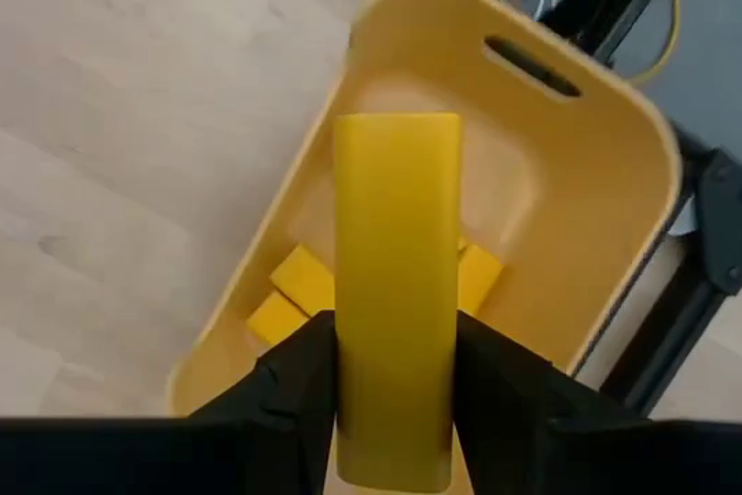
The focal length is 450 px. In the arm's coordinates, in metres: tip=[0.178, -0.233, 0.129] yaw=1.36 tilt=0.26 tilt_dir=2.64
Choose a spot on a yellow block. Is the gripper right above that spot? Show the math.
Yellow block: at (397, 275)
Spot straight below the gripper: (391, 326)
Error right in the image ≈ -0.003 m
Error up in the image ≈ 0.017 m
Image right, in the arm's axes = (cos(yaw), sin(yaw)) = (cos(1.36), sin(1.36)) = (0.209, 0.978)
Image up, in the arm's axes = (-sin(yaw), cos(yaw)) = (-0.978, 0.209)
Move = error right × image right + error up × image up = -0.003 × (0.209, 0.978) + 0.017 × (-0.978, 0.209) = (-0.017, 0.001) m
Goal = tip + move = (0.178, -0.233) + (-0.017, 0.001) = (0.161, -0.232) m
Distance to move = √((-0.017)² + 0.001²) = 0.017 m
Lined up (within 0.02 m)? 0.017 < 0.02, so yes
